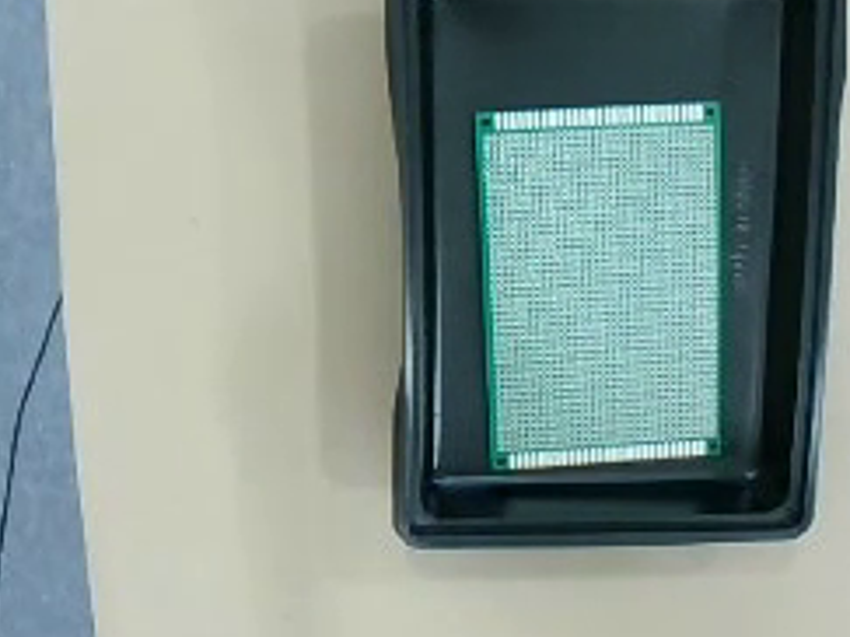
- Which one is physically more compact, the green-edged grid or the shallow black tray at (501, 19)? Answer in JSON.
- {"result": "green-edged grid"}
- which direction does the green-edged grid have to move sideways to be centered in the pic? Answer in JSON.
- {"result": "left"}
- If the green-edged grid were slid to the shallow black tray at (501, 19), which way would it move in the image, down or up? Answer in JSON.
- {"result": "up"}
